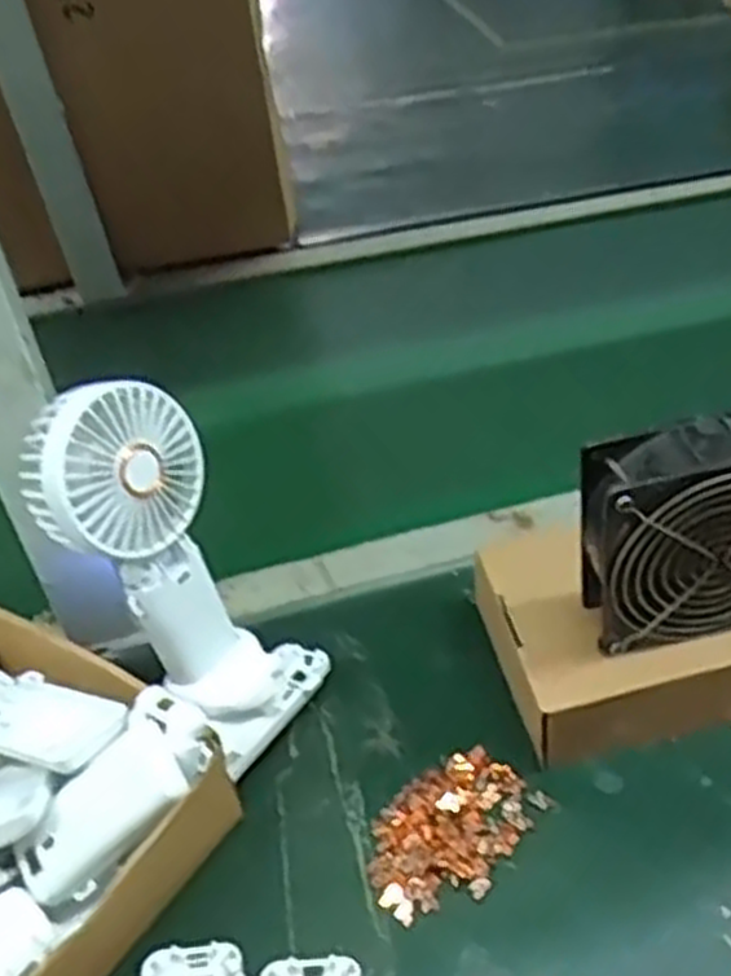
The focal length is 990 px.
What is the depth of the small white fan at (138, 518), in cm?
52.4
